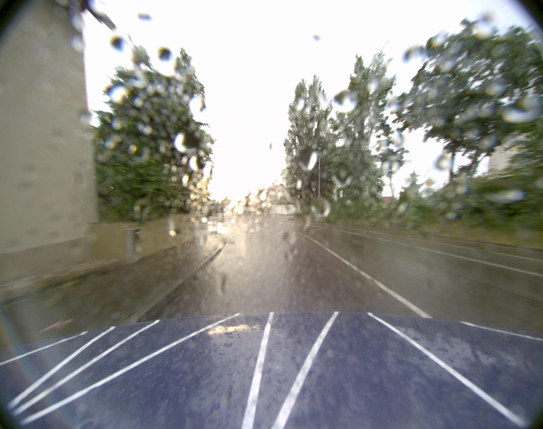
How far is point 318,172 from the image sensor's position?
1140 inches

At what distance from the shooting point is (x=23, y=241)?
167 inches

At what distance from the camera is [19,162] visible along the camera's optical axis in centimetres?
418

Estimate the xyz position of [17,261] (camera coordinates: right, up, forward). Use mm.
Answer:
(-5535, -971, 4131)

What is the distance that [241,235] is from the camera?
51.2 ft

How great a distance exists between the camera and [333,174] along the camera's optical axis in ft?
88.1

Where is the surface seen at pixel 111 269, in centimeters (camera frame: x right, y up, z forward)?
(-467, -153, 552)

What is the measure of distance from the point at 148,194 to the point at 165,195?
63.3 inches

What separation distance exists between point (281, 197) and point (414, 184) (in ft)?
115

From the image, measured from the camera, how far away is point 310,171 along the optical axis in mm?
25361

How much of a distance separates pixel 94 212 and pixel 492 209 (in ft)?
51.9

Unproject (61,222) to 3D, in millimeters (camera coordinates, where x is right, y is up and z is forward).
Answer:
(-5590, -154, 5050)

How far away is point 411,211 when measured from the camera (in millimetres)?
12904

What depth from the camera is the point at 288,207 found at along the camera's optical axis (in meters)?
54.0

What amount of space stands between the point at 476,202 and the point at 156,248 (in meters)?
14.4

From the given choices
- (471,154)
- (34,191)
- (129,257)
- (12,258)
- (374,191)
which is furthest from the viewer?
(374,191)

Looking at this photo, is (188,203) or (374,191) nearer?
(188,203)

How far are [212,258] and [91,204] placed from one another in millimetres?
4090

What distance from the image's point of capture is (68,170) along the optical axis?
17.1ft

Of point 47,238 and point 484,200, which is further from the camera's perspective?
point 484,200

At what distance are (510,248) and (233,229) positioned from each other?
67.6 feet

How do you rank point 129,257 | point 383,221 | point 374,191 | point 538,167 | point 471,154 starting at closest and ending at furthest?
point 129,257
point 538,167
point 383,221
point 471,154
point 374,191

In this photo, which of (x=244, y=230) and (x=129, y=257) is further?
(x=244, y=230)
